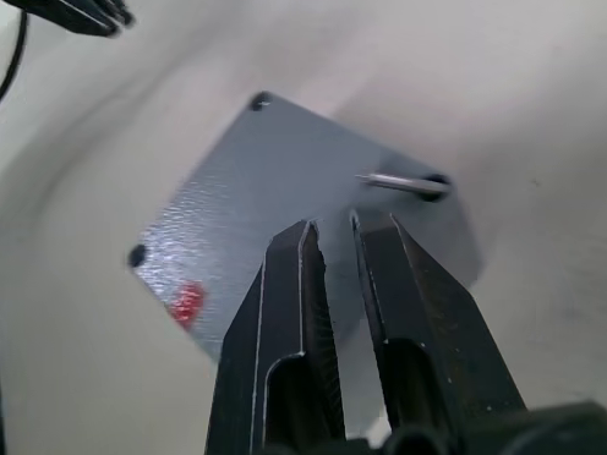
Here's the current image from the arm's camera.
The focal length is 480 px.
Tell me the distance from the viewpoint to the screw located at x=399, y=184. I need it in centimetres.
Answer:
11.1 centimeters
Please tell me the depth of point x=196, y=21 as seen from the camera. I need it in centimetres.
Answer:
28.8 centimeters
So how far away from us is point x=234, y=246 in this picture? I need it in centimetres.
Answer:
13.6 centimeters
Measure point x=48, y=208 to point x=234, y=132, straight line. I need it in centimetres.
Answer:
16.0 centimeters
What's the depth to point x=190, y=323? I need it in centimetres.
Answer:
13.6 centimeters
the depth at point x=234, y=132? I need it in centimetres.
Answer:
14.6 centimeters
Which is the more distant of point x=48, y=208 and point x=247, y=251?
Answer:
point x=48, y=208
